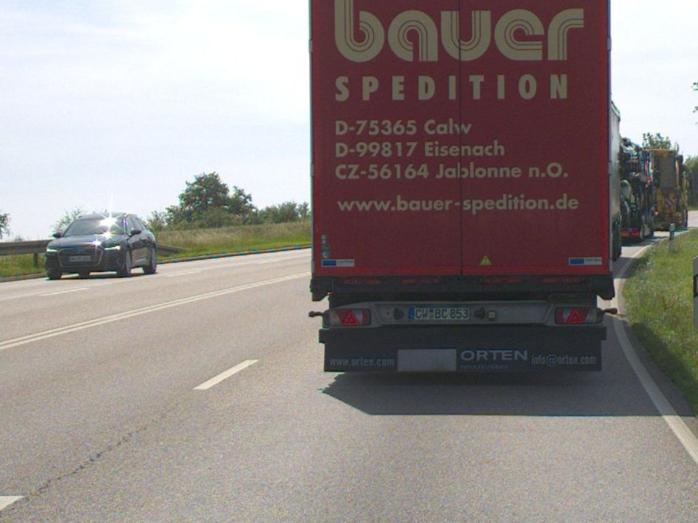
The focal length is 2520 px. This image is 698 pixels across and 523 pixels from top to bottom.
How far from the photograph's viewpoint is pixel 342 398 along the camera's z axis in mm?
20106

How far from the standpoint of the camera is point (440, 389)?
819 inches

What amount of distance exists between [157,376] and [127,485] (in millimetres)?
8847

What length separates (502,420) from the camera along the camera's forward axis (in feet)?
59.0

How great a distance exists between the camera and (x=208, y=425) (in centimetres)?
1774

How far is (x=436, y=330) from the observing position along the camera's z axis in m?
23.3

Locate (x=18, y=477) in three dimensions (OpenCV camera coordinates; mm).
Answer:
(-1877, 1218, 14436)

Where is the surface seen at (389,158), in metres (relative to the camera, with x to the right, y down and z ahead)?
(0.34, -0.85, 20.86)

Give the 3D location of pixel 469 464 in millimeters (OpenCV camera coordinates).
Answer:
(713, 1194, 14909)

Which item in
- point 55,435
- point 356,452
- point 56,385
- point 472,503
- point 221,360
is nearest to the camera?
point 472,503

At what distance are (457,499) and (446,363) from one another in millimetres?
7747

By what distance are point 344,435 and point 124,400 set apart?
135 inches

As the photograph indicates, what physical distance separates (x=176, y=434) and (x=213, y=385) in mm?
4318

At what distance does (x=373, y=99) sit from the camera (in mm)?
20840

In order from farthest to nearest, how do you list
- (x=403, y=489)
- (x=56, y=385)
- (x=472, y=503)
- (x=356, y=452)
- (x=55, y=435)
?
(x=56, y=385), (x=55, y=435), (x=356, y=452), (x=403, y=489), (x=472, y=503)

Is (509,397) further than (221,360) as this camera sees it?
No

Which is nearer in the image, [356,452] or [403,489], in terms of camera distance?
[403,489]

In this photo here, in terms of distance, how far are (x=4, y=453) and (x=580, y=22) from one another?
278 inches

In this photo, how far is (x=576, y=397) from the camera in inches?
787

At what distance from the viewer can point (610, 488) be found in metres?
13.7

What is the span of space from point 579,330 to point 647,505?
8055 mm

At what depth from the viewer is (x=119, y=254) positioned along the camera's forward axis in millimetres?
59087

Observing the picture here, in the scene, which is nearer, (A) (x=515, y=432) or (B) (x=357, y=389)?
(A) (x=515, y=432)
